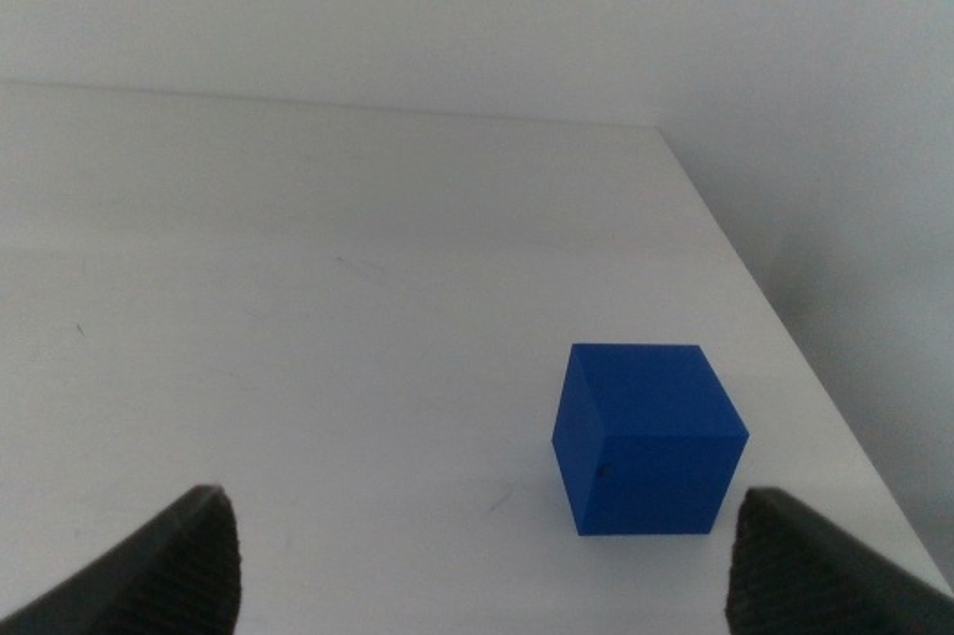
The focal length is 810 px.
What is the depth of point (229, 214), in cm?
46.8
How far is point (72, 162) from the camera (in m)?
0.500
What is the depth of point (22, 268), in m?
0.404
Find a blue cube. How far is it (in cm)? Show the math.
Location: (648, 441)
Edges: (650, 346), (650, 533)
Size in the image = 533 - 346 = 187 px
True size ≈ 6.9 cm
Depth = focal length · true size / size in the image = 810 · 6.9 / 187 = 29.9 cm
